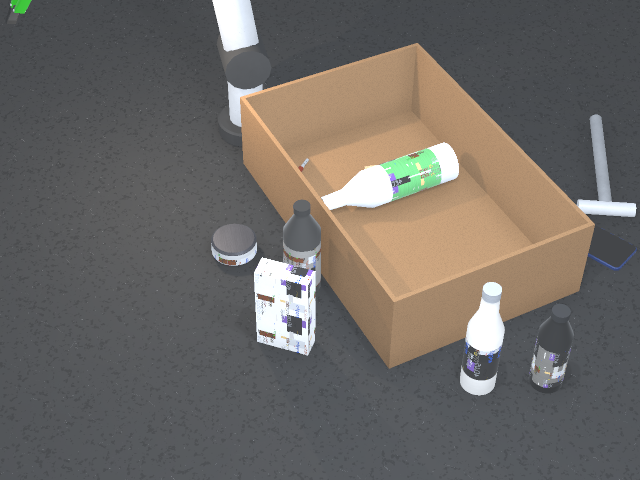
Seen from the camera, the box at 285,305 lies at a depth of 1.9 metres.
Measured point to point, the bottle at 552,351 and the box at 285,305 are 0.4 metres apart.
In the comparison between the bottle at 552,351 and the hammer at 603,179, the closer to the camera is the bottle.
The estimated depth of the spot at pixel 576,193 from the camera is 2.3 metres.
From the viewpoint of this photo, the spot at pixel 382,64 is 2.4 metres away.
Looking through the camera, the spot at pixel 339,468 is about 1.8 metres away.
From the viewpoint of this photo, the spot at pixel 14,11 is 2.0 metres away.
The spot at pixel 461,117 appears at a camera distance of 2.3 metres.
